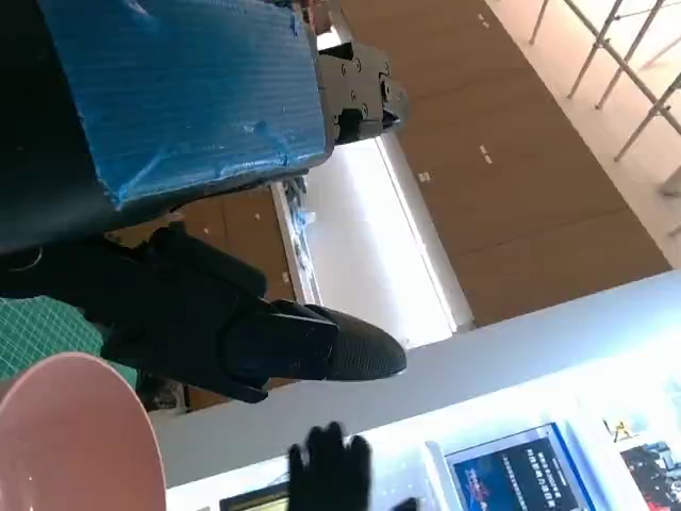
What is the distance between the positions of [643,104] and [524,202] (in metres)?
1.286

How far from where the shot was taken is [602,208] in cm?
178.5

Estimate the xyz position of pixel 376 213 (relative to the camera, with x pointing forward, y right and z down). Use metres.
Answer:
(2.251, 0.199, -0.241)

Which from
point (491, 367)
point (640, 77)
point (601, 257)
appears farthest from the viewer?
point (640, 77)

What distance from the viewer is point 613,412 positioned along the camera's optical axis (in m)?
0.972

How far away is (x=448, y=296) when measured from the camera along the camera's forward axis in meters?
1.750

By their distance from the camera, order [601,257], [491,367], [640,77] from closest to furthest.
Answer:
[491,367] → [601,257] → [640,77]

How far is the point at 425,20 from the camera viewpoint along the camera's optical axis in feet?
8.405

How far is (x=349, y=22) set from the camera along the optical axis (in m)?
2.676

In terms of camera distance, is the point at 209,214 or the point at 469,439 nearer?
the point at 469,439

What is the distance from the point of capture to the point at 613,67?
2595mm

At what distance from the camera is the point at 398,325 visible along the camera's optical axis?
6.288 feet

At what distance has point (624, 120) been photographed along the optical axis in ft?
7.927

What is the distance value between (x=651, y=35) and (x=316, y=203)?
2.238 metres

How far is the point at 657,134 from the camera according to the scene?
7.664ft

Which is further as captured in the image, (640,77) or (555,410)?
(640,77)

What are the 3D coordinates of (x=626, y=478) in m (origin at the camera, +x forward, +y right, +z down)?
(0.907, 0.630, 0.483)

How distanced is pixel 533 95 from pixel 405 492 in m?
2.000

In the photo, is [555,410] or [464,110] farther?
[464,110]

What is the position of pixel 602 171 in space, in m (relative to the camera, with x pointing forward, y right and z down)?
(1.874, 1.194, -0.391)

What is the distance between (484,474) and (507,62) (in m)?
2.152

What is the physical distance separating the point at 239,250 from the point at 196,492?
1.192 m

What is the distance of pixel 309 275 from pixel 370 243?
0.374 metres
